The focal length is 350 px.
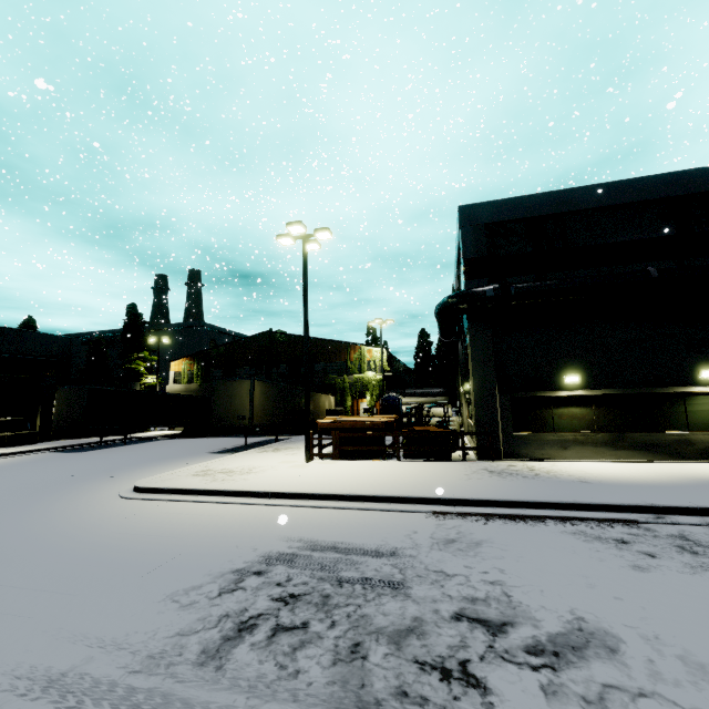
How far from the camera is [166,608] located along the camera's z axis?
4844 millimetres

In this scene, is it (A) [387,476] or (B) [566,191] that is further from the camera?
(B) [566,191]

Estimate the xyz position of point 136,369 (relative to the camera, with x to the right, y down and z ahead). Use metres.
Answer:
(-23.01, 1.58, 37.47)

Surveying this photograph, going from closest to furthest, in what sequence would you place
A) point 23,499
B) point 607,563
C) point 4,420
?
1. point 607,563
2. point 23,499
3. point 4,420

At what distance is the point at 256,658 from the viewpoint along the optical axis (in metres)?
3.84

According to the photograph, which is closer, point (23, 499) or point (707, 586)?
point (707, 586)

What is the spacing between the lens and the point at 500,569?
221 inches

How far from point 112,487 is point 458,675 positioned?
12.9 metres

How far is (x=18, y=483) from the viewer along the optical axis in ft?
44.3

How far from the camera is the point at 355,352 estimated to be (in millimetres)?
34562

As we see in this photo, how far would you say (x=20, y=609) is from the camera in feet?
16.2

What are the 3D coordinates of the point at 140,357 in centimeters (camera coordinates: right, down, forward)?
(-2417, 31, 3997)

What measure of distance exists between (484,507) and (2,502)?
46.1 ft

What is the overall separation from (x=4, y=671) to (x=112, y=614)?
1.10 m

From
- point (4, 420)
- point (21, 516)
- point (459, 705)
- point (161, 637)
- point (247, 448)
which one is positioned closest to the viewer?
point (459, 705)

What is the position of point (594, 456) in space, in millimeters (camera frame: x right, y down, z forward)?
(9213, 3936, 13617)

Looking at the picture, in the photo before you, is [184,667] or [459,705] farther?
[184,667]

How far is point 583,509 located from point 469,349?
796cm

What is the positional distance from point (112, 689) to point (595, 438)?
1550cm

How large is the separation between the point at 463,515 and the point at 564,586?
127 inches

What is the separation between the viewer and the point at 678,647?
3811 mm

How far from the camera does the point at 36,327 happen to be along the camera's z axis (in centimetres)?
5134

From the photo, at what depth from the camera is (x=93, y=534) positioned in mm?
7801
